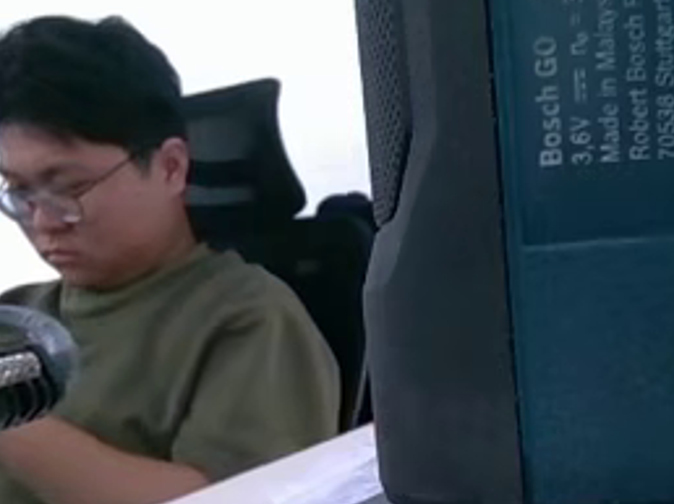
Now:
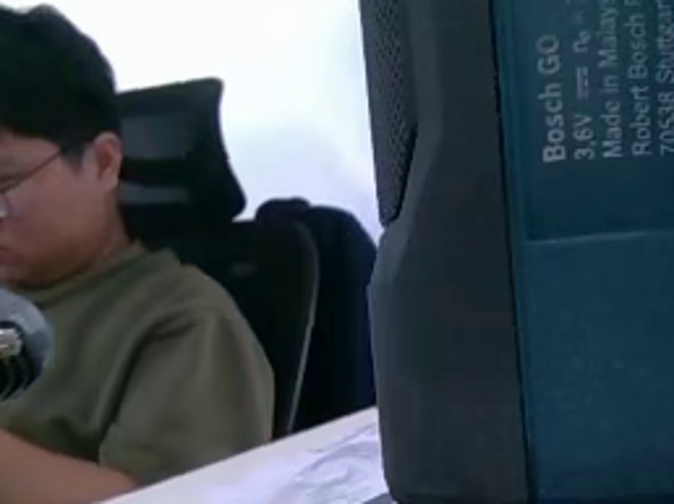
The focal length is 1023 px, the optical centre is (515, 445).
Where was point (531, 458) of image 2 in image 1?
moved
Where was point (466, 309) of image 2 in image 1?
moved
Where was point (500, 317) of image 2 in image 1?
moved
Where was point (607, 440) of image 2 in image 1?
moved
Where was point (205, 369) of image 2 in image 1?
[271, 365]
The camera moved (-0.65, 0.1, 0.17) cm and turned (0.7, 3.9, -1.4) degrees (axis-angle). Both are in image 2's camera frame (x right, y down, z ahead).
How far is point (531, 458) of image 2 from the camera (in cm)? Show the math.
Match in image 1: it moved, so can't triangulate
Depth by eye: about 7.4 cm
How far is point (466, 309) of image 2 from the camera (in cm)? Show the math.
Match in image 1: it moved, so can't triangulate
Depth by eye: about 7.4 cm
